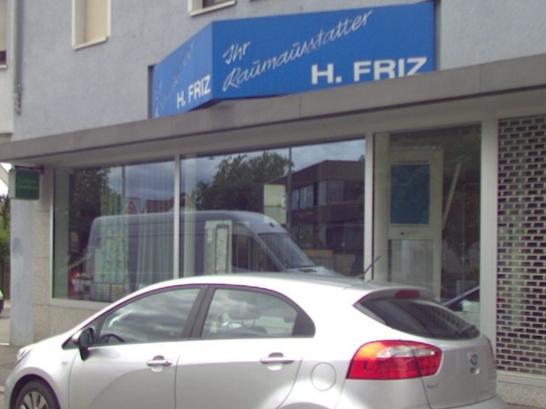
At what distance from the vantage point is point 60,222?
12.8 m

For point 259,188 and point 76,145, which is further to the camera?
point 259,188

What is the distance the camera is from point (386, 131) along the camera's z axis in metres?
8.90

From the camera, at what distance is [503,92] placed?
734cm

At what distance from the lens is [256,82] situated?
352 inches

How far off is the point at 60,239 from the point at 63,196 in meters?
0.72

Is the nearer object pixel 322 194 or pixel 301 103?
pixel 301 103

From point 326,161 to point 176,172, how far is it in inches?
147

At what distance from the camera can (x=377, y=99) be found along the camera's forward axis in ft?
25.8

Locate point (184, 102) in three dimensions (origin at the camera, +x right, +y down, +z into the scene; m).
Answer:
(-1.15, -1.28, 9.82)

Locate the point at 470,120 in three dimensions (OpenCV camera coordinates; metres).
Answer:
(2.01, -0.83, 8.20)

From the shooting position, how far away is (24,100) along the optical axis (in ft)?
43.3

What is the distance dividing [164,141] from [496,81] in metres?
4.48

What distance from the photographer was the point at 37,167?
12.7 metres

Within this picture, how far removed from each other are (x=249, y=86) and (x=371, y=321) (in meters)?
5.07

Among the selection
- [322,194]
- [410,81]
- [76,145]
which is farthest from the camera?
[322,194]

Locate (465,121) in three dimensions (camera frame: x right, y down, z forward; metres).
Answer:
(1.97, -0.83, 8.24)

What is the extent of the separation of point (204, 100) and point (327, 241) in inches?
215

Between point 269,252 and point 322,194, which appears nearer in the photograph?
point 269,252

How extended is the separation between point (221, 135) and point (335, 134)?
142 centimetres

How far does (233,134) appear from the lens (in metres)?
9.45

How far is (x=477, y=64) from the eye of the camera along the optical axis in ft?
23.8

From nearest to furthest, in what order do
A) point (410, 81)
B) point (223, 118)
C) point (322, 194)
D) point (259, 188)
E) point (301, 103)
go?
point (410, 81), point (301, 103), point (223, 118), point (322, 194), point (259, 188)
